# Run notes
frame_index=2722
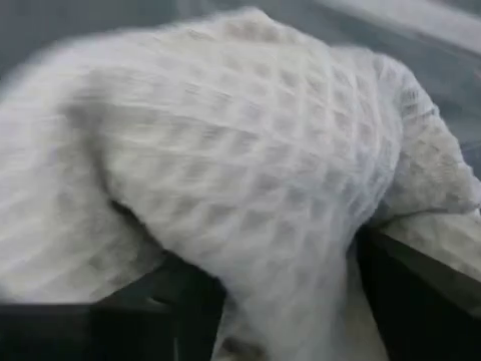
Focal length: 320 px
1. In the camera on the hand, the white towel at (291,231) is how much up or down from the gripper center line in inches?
0.8 in up.
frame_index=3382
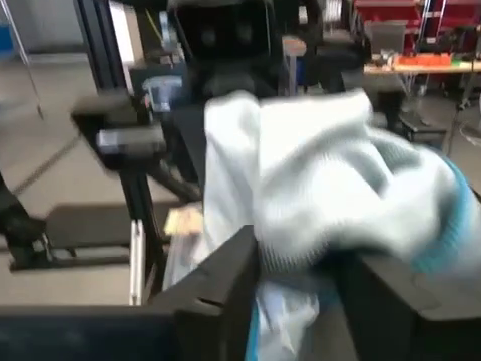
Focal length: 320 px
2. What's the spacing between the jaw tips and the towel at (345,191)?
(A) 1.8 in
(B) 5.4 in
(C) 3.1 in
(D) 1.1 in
D
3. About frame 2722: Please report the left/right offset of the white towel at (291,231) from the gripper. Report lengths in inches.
0.2 in to the left.
